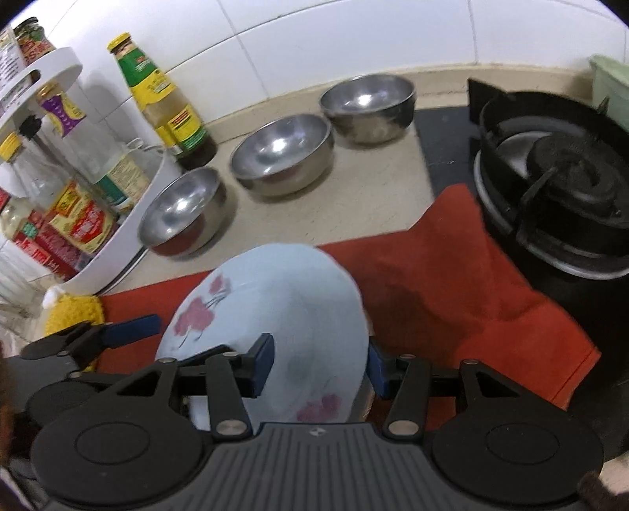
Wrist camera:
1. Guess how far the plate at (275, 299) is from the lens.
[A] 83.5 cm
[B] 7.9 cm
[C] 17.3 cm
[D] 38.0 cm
C
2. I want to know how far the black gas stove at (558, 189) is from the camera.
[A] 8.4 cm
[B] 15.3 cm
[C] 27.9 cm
B
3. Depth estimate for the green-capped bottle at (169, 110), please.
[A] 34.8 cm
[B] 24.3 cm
A
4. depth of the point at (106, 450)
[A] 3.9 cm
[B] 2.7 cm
A
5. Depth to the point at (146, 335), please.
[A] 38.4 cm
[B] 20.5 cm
B
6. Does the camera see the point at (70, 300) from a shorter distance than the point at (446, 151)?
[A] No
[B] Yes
A
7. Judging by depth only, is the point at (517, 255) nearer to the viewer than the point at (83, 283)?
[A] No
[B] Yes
B
